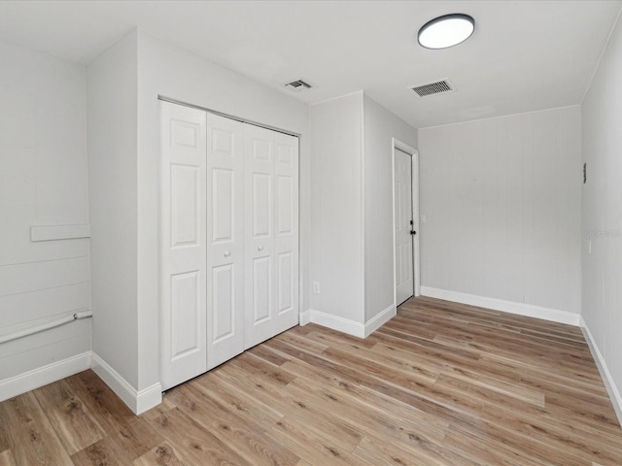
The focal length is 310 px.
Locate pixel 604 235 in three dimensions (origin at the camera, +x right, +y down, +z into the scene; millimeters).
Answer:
(2239, 19, 2367)

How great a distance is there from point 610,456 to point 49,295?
3753 mm

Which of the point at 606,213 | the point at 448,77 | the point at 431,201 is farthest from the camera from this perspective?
the point at 431,201

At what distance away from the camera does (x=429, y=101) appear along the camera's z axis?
3416 mm

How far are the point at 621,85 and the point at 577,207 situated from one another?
81.7 inches

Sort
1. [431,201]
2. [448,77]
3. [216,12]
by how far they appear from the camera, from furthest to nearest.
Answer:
[431,201] > [448,77] > [216,12]

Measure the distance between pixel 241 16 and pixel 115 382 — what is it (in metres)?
2.65

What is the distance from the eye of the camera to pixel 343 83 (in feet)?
9.61

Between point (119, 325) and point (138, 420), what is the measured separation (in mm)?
662

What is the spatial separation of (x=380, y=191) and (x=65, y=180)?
9.56 ft

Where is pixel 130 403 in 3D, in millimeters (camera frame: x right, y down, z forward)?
(-1213, 1147, 2084)

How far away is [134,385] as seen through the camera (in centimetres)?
208

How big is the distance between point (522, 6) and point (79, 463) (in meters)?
3.55

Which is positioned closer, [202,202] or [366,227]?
[202,202]

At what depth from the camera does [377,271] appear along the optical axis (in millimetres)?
3447

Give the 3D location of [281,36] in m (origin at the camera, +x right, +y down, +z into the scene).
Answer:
(-0.20, -1.36, 2.14)

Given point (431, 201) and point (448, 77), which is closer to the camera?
point (448, 77)

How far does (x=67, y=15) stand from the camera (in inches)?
73.9

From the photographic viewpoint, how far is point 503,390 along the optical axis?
228 cm

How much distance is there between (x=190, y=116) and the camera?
2.33 m

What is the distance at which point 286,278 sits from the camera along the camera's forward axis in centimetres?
332

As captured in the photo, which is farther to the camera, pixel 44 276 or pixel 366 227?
pixel 366 227

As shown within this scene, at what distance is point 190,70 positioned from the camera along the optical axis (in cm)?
231
